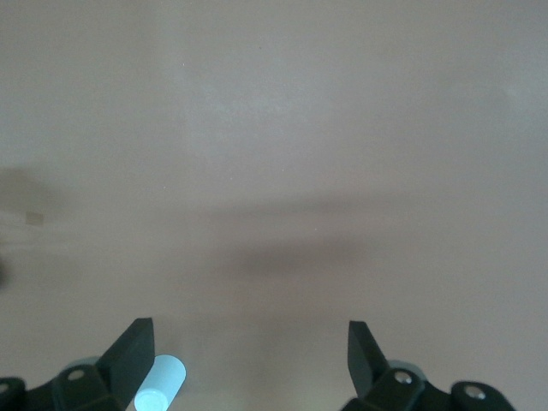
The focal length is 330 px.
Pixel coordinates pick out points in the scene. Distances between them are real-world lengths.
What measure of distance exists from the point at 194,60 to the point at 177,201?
0.23 meters

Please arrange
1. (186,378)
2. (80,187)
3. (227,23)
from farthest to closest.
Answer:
(186,378) → (80,187) → (227,23)

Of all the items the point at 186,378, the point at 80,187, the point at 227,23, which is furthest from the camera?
the point at 186,378

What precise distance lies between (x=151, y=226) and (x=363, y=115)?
41.0cm

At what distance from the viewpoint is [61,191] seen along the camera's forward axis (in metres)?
0.57

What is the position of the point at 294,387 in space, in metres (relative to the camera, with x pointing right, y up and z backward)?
(0.036, -0.351, -0.639)

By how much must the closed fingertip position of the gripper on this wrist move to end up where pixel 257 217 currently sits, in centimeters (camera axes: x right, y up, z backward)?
(-2.2, 4.0, -41.6)

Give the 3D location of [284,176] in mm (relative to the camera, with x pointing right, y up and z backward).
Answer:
(15, 51, -567)

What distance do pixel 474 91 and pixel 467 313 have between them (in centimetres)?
40.1

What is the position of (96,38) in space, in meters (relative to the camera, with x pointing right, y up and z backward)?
(-0.288, 0.269, -0.525)

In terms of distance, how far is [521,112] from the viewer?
1.818 ft

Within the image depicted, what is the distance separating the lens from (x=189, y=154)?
1.833 ft

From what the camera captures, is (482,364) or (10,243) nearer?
(10,243)

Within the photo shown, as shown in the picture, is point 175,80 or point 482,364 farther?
point 482,364

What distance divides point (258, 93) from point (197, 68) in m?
0.11

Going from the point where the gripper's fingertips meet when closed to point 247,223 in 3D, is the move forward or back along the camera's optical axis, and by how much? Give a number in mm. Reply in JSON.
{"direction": "forward", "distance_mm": 417}

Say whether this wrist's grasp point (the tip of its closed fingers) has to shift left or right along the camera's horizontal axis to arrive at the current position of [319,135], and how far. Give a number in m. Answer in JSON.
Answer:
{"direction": "right", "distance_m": 0.084}

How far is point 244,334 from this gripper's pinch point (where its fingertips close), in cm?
49.0

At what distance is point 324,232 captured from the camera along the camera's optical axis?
58.5cm

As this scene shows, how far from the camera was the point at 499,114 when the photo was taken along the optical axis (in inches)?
21.81

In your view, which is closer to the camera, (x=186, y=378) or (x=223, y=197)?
(x=223, y=197)

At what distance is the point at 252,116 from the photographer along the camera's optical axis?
54.9cm

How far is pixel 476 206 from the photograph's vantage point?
1.906 feet

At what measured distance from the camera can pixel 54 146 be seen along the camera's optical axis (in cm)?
55.4

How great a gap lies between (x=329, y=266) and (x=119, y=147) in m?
0.42

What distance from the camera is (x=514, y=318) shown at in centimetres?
62.0

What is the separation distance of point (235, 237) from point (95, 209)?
0.25 meters
